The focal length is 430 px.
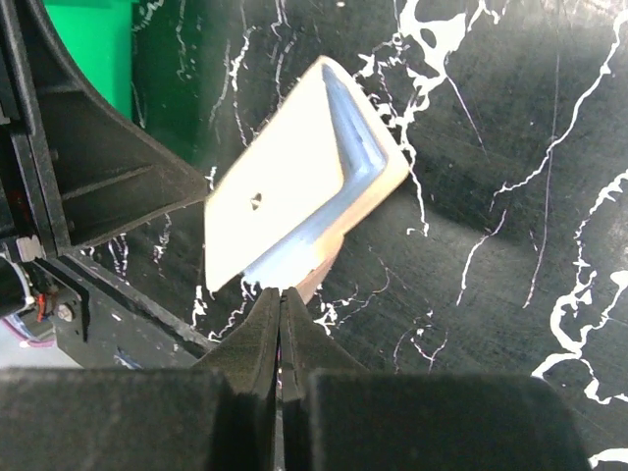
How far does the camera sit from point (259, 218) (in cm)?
19.1

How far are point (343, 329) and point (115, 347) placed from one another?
10.43 inches

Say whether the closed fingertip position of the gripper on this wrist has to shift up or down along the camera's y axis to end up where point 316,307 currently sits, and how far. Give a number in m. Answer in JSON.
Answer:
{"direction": "down", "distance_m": 0.024}

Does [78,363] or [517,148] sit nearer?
[517,148]

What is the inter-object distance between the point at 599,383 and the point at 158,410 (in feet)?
0.74

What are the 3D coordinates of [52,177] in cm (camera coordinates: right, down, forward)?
(-9.5, -2.1, 14.8)

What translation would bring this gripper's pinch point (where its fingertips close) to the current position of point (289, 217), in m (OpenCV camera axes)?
(0.002, -0.028, 0.024)

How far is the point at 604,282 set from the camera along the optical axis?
0.18 metres

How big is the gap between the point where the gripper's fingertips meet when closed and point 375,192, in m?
0.09

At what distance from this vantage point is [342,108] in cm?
19.9

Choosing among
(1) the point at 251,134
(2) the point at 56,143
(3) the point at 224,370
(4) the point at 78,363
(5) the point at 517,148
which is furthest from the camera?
(4) the point at 78,363

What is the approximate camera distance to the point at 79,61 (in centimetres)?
23.0

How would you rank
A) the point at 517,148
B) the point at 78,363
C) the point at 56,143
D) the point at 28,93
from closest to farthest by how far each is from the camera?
the point at 28,93, the point at 56,143, the point at 517,148, the point at 78,363

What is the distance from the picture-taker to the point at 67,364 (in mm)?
471

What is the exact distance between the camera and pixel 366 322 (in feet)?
0.82

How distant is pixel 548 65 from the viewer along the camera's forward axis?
0.17 m

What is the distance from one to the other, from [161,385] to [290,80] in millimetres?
206

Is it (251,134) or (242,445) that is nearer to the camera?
(242,445)

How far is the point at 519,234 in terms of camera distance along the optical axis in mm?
193

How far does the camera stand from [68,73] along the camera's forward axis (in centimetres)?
14.8

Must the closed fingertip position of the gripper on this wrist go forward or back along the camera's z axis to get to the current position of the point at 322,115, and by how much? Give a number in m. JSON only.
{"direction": "forward", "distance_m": 0.032}

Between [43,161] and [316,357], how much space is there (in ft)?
0.41

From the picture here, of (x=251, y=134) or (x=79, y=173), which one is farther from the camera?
(x=251, y=134)

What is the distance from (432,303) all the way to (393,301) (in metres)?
0.02

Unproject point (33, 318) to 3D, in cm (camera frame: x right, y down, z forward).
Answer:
(-31.7, 9.4, 45.7)

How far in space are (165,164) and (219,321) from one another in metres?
0.15

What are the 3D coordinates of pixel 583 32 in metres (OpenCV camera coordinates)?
(0.096, -0.073, 0.158)
